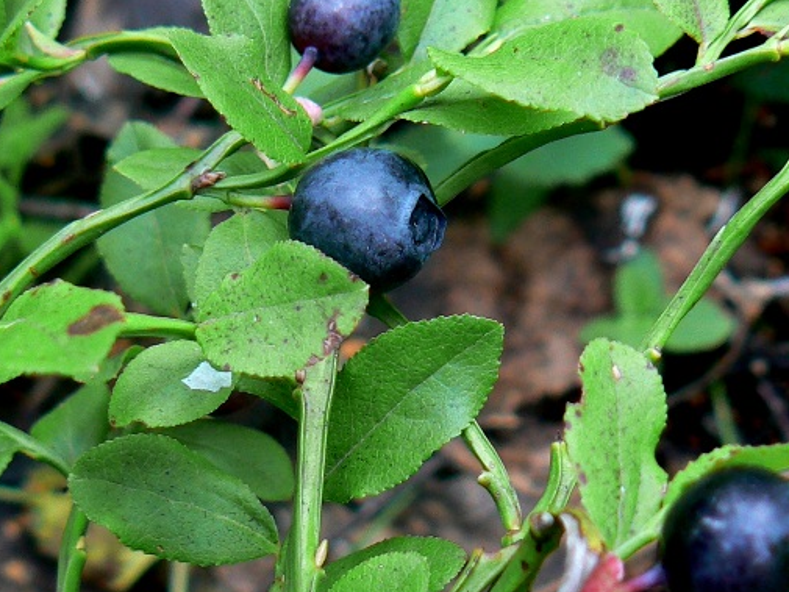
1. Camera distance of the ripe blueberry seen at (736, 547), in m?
It's 0.081 m away.
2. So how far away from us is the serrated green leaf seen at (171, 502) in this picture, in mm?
Around 98 mm.
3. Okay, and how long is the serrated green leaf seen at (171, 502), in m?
Around 0.012 m long.
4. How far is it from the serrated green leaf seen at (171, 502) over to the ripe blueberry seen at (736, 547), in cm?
About 3.2 cm apart.
